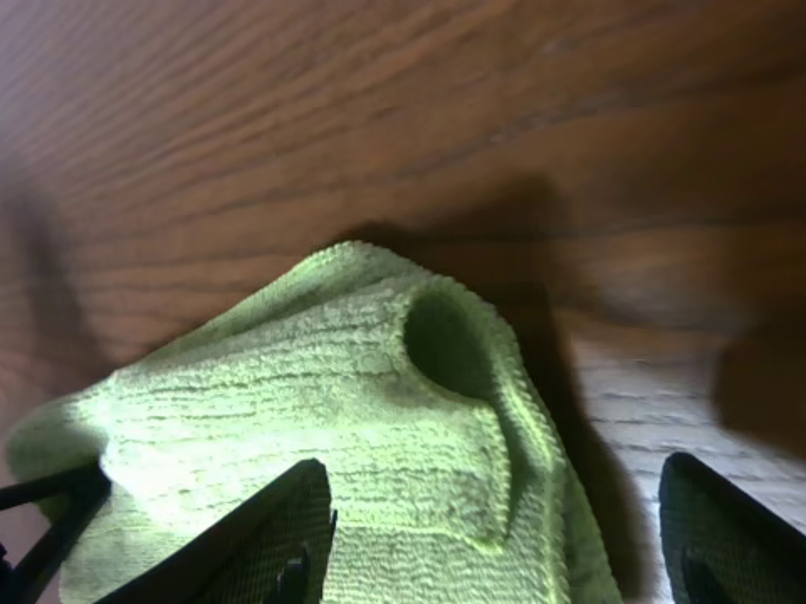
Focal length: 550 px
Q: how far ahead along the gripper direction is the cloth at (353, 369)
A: 1.5 inches.
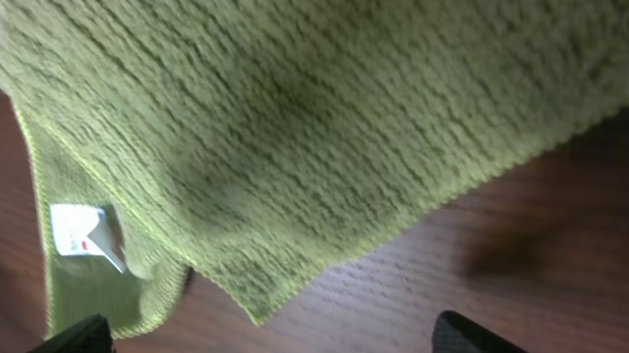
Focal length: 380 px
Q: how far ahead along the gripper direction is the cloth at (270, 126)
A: 1.0 inches.
